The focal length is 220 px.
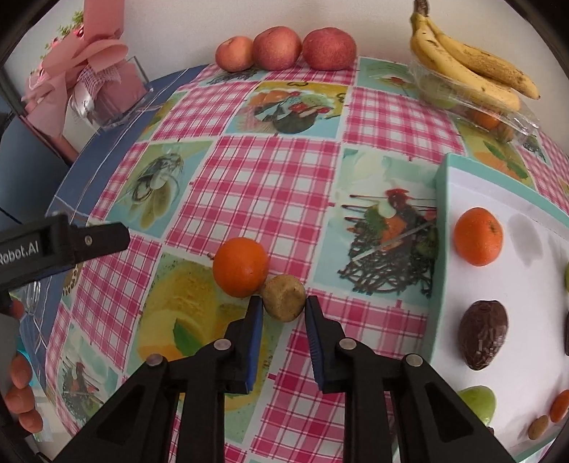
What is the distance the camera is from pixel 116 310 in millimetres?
151

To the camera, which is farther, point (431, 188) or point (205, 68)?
point (205, 68)

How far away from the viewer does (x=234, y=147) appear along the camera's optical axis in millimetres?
202

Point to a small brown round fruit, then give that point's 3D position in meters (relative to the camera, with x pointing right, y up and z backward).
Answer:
(284, 299), at (0.000, -0.035, -0.110)

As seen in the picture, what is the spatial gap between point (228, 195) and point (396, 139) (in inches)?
6.20

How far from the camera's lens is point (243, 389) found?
0.201 ft

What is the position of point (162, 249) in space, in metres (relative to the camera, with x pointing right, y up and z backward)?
(-0.103, -0.014, -0.167)

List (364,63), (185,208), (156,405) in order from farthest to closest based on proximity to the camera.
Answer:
(364,63), (185,208), (156,405)

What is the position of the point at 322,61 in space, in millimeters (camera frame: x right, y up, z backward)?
(52, 231, -235)

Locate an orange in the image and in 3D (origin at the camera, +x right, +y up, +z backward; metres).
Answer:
(241, 266), at (-0.023, -0.019, -0.118)

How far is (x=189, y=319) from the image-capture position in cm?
13.9

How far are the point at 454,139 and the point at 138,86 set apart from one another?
1.749ft

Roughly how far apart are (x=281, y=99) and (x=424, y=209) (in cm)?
18.9

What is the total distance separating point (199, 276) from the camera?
0.152 metres

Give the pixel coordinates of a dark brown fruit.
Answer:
[484, 335]

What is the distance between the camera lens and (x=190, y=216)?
178 mm

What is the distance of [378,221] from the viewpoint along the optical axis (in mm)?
147

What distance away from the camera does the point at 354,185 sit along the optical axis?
0.530 feet

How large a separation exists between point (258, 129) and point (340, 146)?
0.275 feet

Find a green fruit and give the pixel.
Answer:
[478,399]

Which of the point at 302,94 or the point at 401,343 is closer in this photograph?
the point at 401,343
